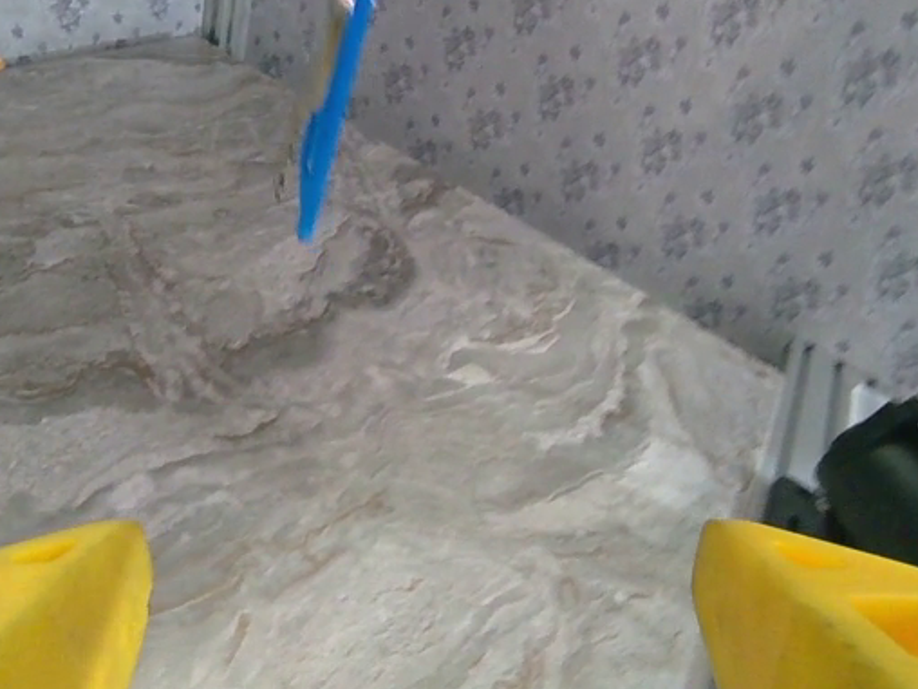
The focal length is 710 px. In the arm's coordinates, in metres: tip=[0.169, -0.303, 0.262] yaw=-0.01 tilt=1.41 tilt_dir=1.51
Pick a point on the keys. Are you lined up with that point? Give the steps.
Keys: at (337, 93)
Spot straight below the gripper: below the image
Offset right in the image ~ -0.025 m
Offset up in the image ~ 0.029 m
Image right, in the arm's axes = (cos(yaw), sin(yaw)) = (cos(-0.01), sin(-0.01)) = (1.000, -0.010)
Image up, in the arm's axes = (-sin(yaw), cos(yaw)) = (0.010, 1.000)
Move = offset right * image right + offset up * image up = -0.025 * (1.000, -0.010) + 0.029 * (0.010, 1.000) = (-0.025, 0.029) m
Goal = tip + move = (0.169, -0.303) + (-0.025, 0.029) = (0.144, -0.274) m
Length of the move = sqrt((-0.025)**2 + 0.029**2) = 0.038 m
Lined up (within 0.02 m)? 0.038 >= 0.02, so no
